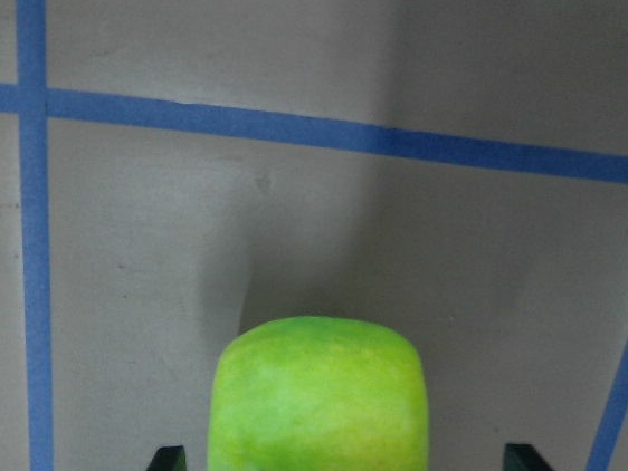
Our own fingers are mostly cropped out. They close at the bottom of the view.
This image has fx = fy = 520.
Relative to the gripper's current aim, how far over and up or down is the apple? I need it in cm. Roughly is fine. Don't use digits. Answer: left: one centimetre / up: one centimetre
